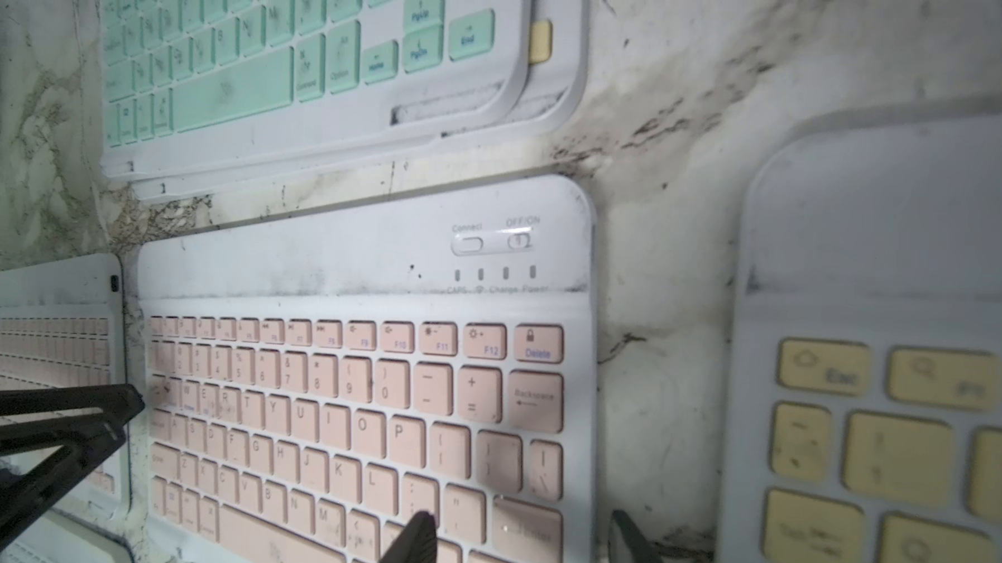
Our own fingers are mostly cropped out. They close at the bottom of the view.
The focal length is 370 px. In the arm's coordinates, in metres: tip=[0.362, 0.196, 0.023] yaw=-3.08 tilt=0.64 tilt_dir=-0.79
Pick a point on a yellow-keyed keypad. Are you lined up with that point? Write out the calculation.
Yellow-keyed keypad: at (935, 561)
Spot straight below the gripper: (542, 519)
Error right in the picture ≈ 0.079 m
Error up in the picture ≈ 0.010 m, after correcting for the viewing angle (in raw pixels, the point is below the landing spot)
Picture right, in the arm's axes = (cos(yaw), sin(yaw)) = (cos(-3.08), sin(-3.08)) = (-0.998, -0.062)
Picture up, in the arm's axes = (-sin(yaw), cos(yaw)) = (0.062, -0.998)
Move = error right * picture right + error up * picture up = 0.079 * (-0.998, -0.062) + 0.010 * (0.062, -0.998) = (-0.078, -0.015) m
Goal = tip + move = (0.362, 0.196) + (-0.078, -0.015) = (0.284, 0.181) m
Distance to move = sqrt((-0.078)^2 + (-0.015)^2) = 0.079 m
Lined up (within 0.02 m)? 0.079 >= 0.02, so no
